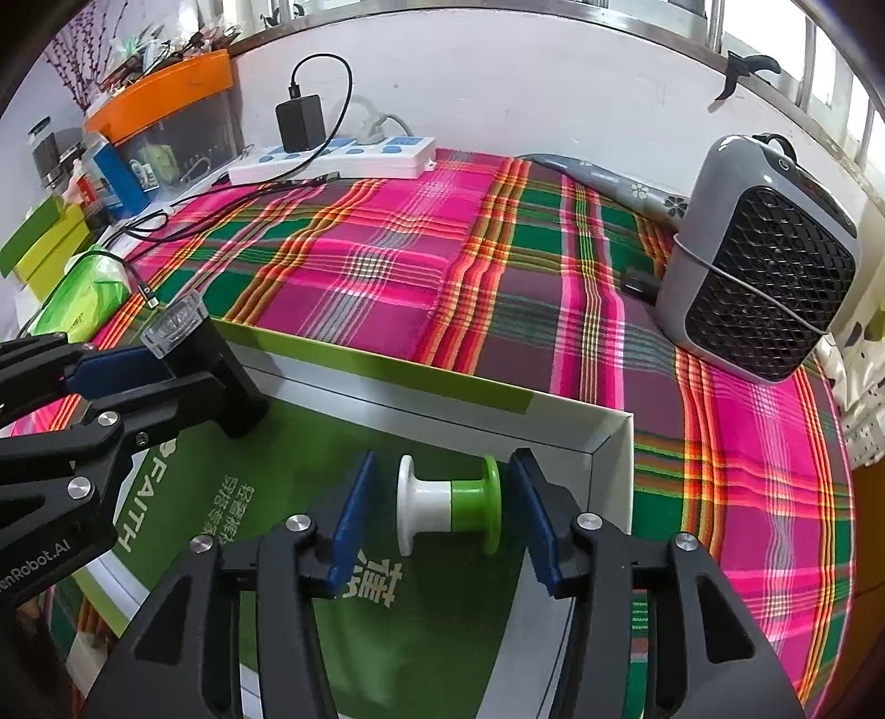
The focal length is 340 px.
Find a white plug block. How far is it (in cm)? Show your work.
Location: (422, 503)
Endpoints: (396, 505), (451, 505)
Size in pixels = 451 − 396 = 55 px
Physical size ≈ 1.7 cm
Depth = focal length × physical size / size in pixels = 340 × 1.7 / 55 = 10.5 cm
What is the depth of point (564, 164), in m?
0.30
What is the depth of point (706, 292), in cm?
12.7
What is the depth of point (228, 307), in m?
0.19
